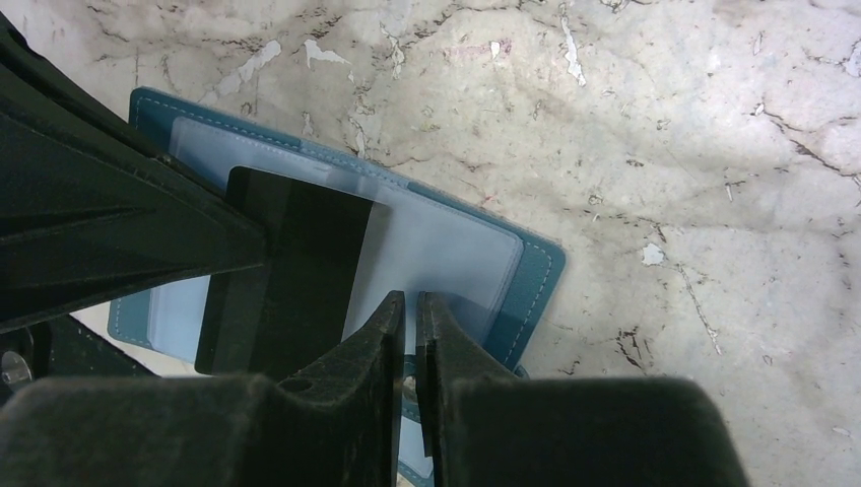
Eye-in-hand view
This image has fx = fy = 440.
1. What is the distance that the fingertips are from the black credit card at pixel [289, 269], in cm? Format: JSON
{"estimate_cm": 5}
